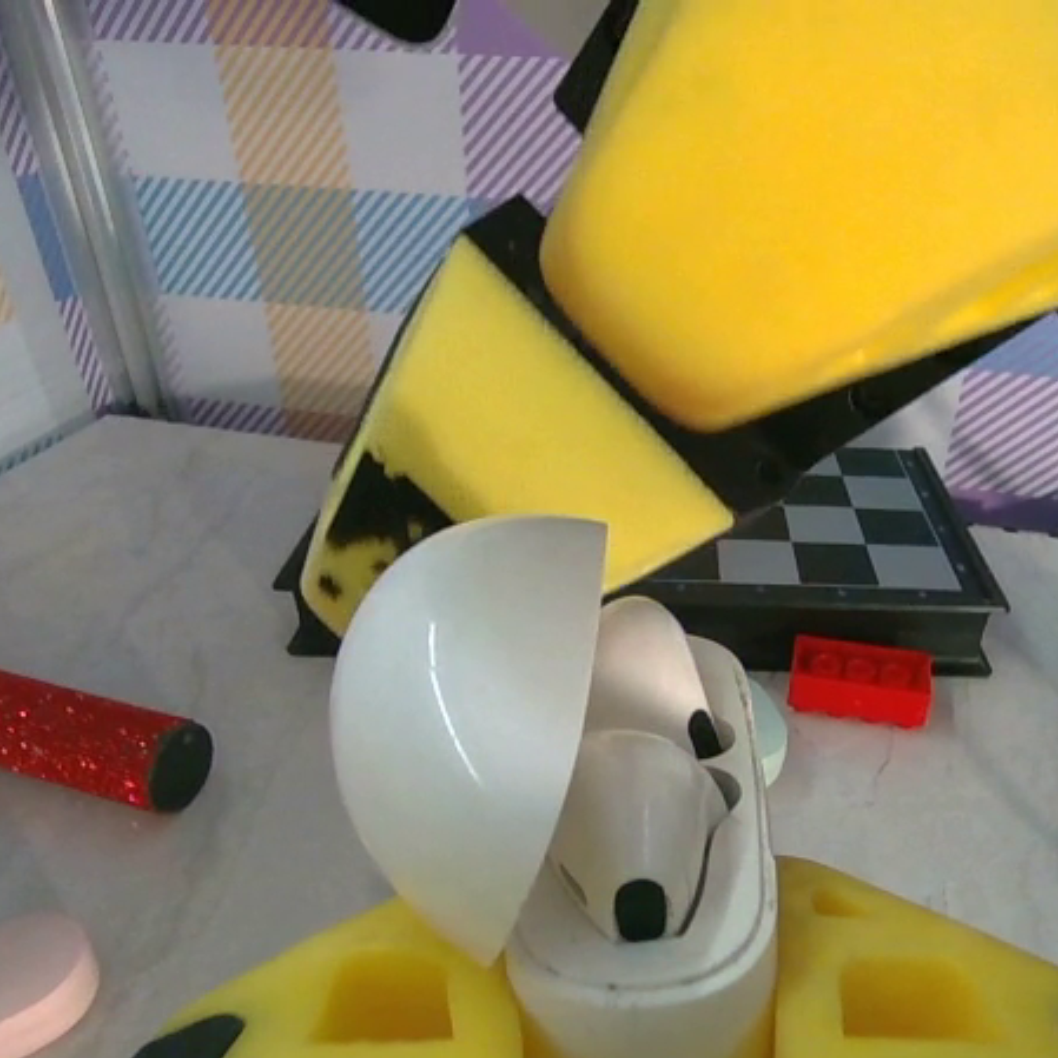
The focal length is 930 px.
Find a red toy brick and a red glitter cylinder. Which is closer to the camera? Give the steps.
Red toy brick: at (863, 684), depth ≈ 43.1 cm
Red glitter cylinder: at (45, 734), depth ≈ 37.1 cm
Comparison: 37.1 < 43.1
Answer: red glitter cylinder
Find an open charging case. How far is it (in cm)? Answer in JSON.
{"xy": [637, 1002], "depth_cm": 5.8}
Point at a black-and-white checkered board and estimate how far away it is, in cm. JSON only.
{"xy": [847, 531], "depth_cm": 50.4}
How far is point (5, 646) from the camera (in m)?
0.467
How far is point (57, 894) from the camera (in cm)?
34.4
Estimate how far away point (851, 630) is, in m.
0.454
